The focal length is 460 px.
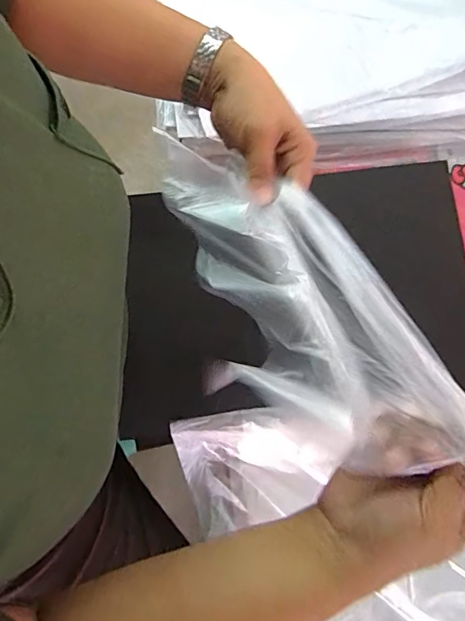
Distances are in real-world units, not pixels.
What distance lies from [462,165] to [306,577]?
1.550 feet

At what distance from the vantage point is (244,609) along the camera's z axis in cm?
29.8

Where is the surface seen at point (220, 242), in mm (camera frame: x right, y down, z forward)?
(-9, -51, 331)

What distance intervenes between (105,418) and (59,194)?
0.133 m

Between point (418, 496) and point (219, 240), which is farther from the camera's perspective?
point (219, 240)

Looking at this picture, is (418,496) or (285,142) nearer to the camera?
(418,496)

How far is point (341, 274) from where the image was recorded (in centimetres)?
32.2

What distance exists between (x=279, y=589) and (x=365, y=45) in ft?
1.767

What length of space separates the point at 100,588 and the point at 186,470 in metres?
0.173

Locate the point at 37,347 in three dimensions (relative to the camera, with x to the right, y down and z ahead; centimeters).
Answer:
(-9.9, 1.8, 23.1)

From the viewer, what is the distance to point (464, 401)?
28.7 cm

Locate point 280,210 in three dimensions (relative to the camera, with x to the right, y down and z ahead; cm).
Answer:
(3.5, -7.7, 34.2)

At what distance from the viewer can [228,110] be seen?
1.165 ft

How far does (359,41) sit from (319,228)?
325 millimetres

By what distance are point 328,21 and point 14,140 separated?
0.453 meters

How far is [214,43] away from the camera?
35.3 cm

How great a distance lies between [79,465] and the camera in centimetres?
25.6

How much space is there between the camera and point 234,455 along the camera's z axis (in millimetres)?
487

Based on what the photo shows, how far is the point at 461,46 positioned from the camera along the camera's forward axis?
50.0 centimetres

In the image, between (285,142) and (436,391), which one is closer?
(436,391)

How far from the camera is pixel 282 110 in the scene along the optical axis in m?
0.350
